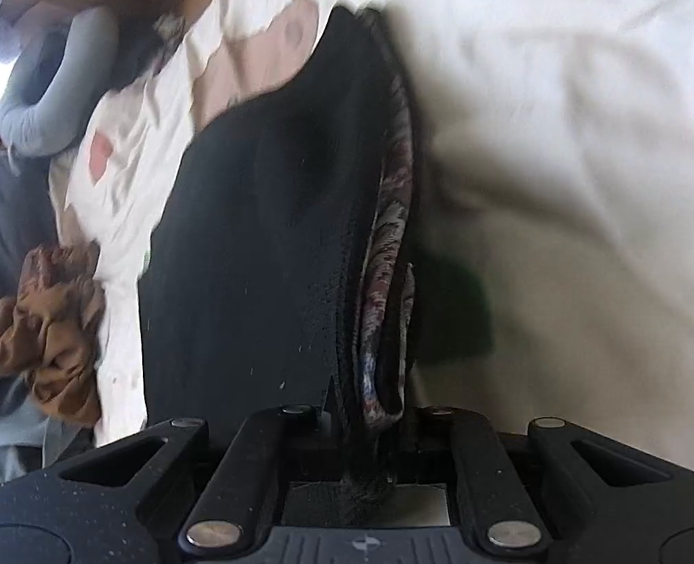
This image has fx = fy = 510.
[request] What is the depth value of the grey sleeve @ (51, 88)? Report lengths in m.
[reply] about 0.634 m
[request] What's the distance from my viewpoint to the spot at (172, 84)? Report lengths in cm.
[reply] about 54.0 cm
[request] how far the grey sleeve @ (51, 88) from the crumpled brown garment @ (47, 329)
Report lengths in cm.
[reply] about 35.2 cm
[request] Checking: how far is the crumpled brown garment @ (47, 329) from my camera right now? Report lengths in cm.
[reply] about 61.1 cm
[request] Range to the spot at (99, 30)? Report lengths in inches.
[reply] about 24.7 in
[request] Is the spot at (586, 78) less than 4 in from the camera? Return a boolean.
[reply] false
